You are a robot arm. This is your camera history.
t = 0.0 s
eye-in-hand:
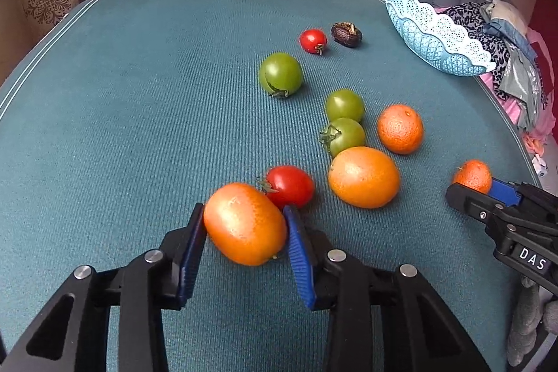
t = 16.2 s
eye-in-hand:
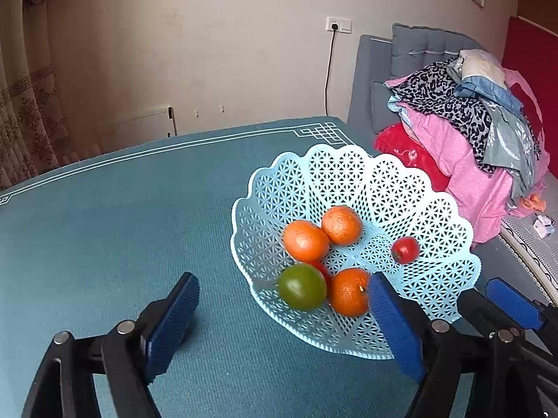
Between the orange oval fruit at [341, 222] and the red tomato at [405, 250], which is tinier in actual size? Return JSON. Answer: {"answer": "red tomato"}
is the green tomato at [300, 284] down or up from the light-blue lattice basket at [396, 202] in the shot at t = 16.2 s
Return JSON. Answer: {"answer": "down"}
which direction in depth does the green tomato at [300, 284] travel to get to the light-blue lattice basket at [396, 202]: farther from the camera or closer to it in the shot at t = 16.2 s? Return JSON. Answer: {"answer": "farther"}
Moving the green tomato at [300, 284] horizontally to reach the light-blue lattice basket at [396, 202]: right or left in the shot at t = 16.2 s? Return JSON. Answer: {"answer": "right"}
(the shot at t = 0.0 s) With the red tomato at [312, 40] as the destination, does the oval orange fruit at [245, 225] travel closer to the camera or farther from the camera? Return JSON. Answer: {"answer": "farther"}
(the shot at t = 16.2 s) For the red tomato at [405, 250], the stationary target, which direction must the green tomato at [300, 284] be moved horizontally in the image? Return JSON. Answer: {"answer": "right"}
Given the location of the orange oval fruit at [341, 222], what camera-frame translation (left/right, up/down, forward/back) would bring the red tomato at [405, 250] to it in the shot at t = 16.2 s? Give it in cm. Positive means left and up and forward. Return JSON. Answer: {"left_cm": 6.3, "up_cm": 2.7, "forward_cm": 0.3}
